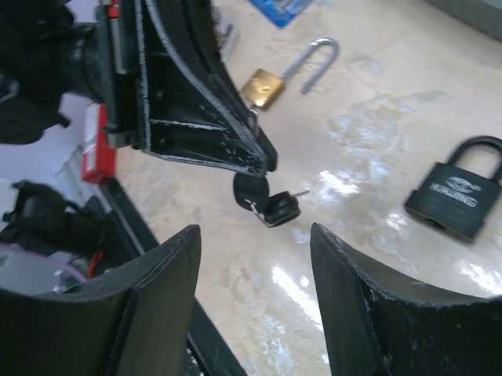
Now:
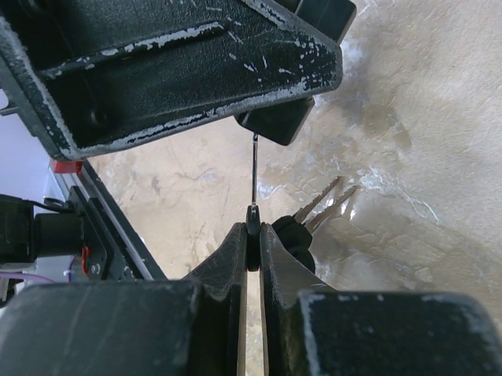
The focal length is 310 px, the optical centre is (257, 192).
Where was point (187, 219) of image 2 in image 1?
[225, 246]
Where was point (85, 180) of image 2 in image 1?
[105, 194]
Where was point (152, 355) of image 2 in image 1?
on the gripper
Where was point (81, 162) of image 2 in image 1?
[108, 178]
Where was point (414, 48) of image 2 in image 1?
[415, 178]
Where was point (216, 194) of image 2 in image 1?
[258, 232]
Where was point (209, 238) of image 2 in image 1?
[245, 263]
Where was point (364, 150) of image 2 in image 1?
[378, 226]
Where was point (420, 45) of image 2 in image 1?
[418, 177]
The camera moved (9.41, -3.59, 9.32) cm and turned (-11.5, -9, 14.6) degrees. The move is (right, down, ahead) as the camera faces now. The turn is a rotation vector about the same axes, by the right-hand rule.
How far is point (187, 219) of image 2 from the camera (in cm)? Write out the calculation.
In image 1: (225, 246)
Lens distortion: small
With the camera's turn undone = (225, 246) rotated by (11.5, 9, -14.6) degrees = (280, 184)
Disparity in x = 280 - 187 = 93 px
Pixels from centre = 280 - 257 = 23 px
Depth = (focal length × move right - pixels from centre × move ahead) / disparity = (310 × 9.41 - 23 × 9.32) / 93 = (2917.1 - 214.36) / 93 = 2702.74 / 93 = 29.1 cm
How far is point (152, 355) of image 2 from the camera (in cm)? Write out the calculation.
In image 1: it moves with the camera, so can't triangulate
Estimated depth ≈ 2.9 cm
